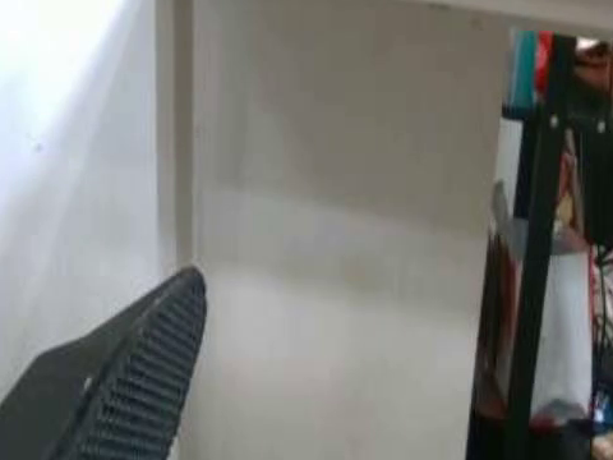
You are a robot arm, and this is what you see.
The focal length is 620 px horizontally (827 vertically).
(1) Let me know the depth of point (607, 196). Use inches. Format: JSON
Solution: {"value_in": 40.3}
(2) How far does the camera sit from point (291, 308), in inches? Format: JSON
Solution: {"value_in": 37.6}
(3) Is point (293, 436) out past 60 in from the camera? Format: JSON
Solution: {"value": false}
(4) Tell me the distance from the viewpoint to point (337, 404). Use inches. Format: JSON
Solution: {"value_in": 38.0}
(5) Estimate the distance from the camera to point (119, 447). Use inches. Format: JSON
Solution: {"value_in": 3.4}
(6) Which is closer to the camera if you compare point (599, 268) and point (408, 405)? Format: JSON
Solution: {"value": "point (408, 405)"}
